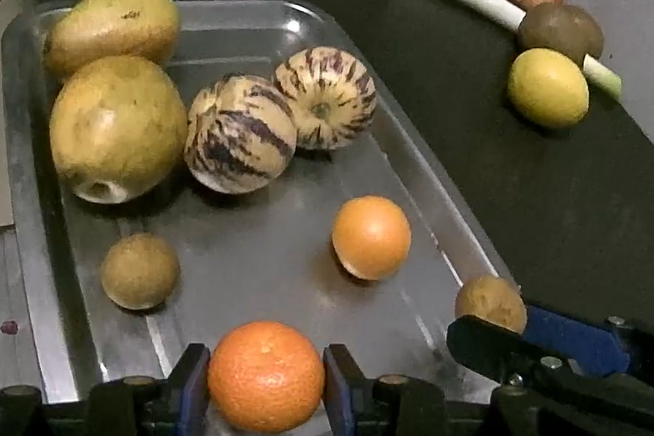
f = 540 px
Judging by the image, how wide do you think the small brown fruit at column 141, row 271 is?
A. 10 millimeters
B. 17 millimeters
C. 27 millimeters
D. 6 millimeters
C
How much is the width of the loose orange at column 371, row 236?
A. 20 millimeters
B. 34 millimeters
B
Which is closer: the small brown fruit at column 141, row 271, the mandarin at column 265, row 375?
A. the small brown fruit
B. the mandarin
B
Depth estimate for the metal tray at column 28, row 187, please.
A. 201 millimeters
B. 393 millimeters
A
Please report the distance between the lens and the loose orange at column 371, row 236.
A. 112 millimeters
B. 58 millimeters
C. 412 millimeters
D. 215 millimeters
D
